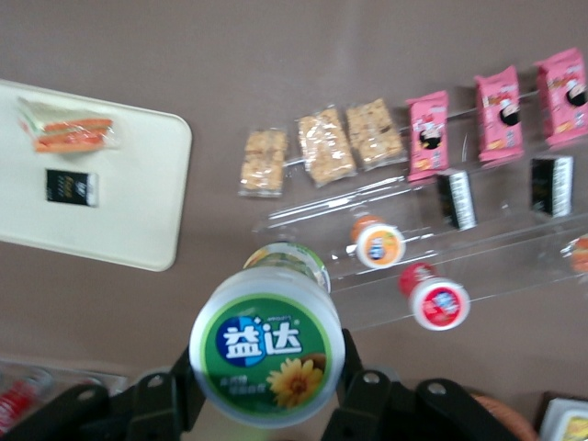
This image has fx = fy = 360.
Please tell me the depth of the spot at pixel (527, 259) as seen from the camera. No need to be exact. About 593 mm
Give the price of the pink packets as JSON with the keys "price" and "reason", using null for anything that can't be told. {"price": null, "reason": "The photo shows no price for the pink packets, so I can't tell."}
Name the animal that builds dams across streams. The beaver.
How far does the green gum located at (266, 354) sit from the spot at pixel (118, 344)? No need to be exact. About 637 mm
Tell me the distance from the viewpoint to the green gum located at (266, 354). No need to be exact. About 121 mm
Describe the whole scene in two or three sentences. A black gripper is at the bottom of the view, with a white-lidded container bearing a green label and a yellow flower right in front of it. Beyond it on a grey-brown surface, snack packets, small bottles and dark packs are lined up along clear plastic holders. A pale tray on the left holds a wrapped snack and a small dark pack.
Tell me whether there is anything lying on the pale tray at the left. Yes, there is.
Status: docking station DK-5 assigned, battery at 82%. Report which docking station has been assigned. The assigned docking station is DK-5.
